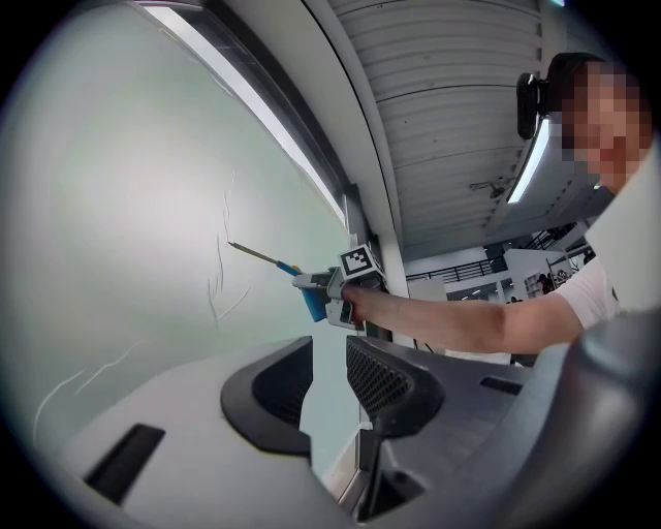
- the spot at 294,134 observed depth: 84.0cm.
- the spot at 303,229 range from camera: 54.9cm.
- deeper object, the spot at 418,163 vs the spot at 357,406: The spot at 418,163.
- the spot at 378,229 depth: 201.7cm.
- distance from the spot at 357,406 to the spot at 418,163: 213.8cm.
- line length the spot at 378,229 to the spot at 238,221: 195.1cm.
